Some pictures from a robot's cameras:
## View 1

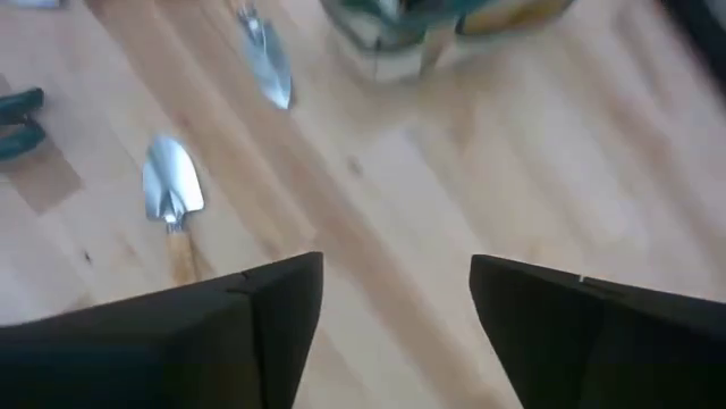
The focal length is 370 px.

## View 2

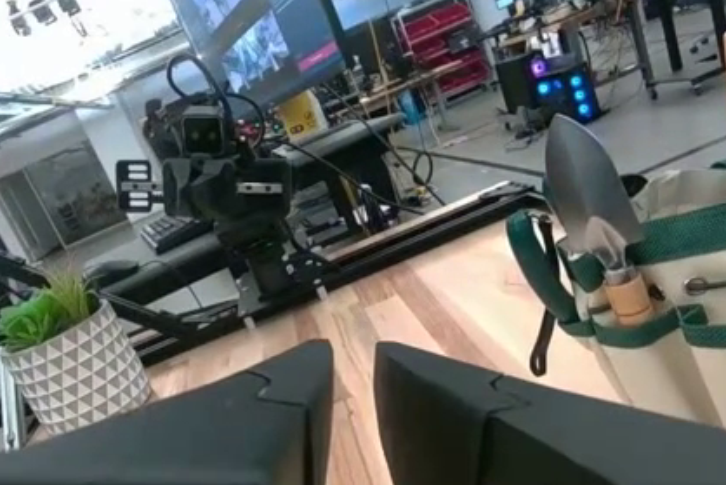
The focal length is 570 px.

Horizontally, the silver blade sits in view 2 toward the right.
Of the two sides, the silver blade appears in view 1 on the left.
